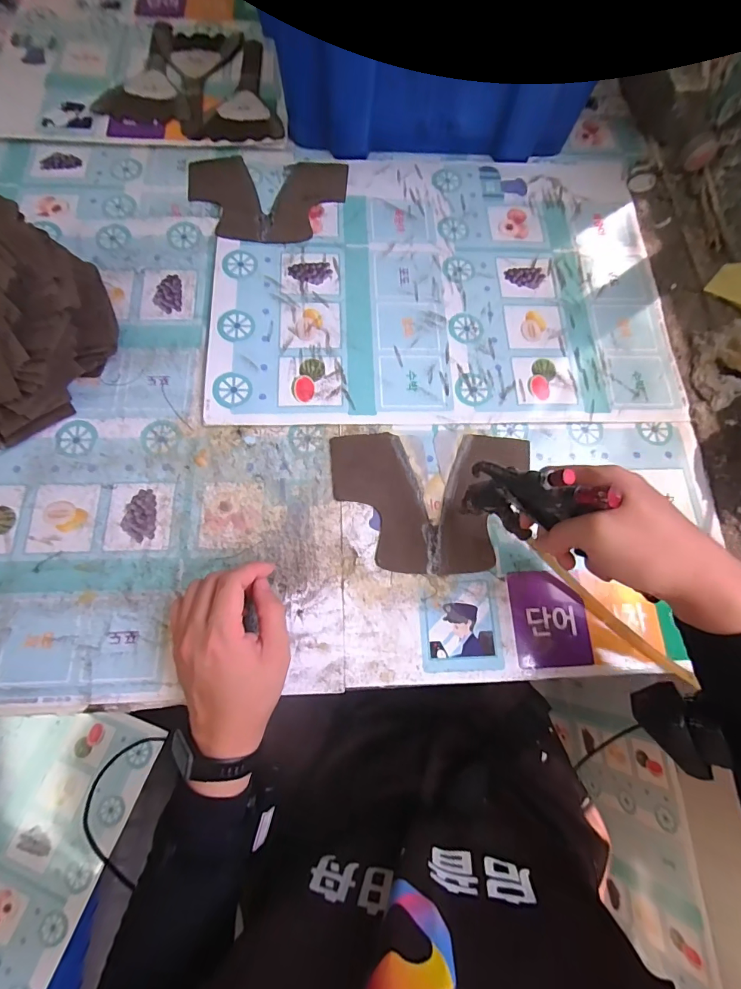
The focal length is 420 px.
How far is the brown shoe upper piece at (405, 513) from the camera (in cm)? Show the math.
Edges: (330, 465), (529, 465)
Physical size: about 19.7 cm
Apparent size = 529 - 330 = 199 px
Depth = focal length * physical size / apparent size = 420 * 19.7 / 199 = 41.6 cm
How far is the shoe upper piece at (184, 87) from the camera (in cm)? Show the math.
Edges: (91, 105), (285, 132)
Physical size: about 27.3 cm
Apparent size = sqrt((285 - 91)^2 + (132 - 105)^2) = 196 px
Depth = focal length * physical size / apparent size = 420 * 27.3 / 196 = 58.5 cm
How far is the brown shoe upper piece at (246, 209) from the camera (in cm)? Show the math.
Edges: (187, 189), (345, 200)
Physical size: about 19.6 cm
Apparent size = sqrt((345 - 187)^2 + (200 - 189)^2) = 158 px
Depth = focal length * physical size / apparent size = 420 * 19.6 / 158 = 52.1 cm
